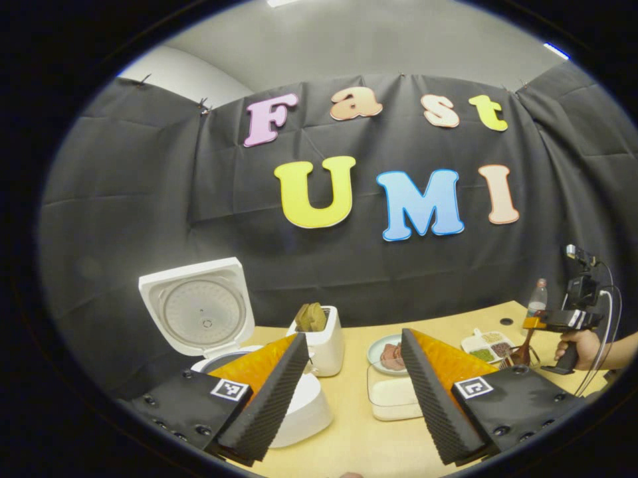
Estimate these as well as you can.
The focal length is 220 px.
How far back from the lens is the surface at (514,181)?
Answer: Depth: 63.5 centimeters.
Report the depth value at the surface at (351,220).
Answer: Somewhere near 84.7 centimeters.
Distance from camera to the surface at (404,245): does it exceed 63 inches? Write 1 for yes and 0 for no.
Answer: 0
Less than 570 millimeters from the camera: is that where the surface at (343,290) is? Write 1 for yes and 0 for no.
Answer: 0
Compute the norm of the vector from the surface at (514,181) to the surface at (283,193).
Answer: About 108.6 centimeters.
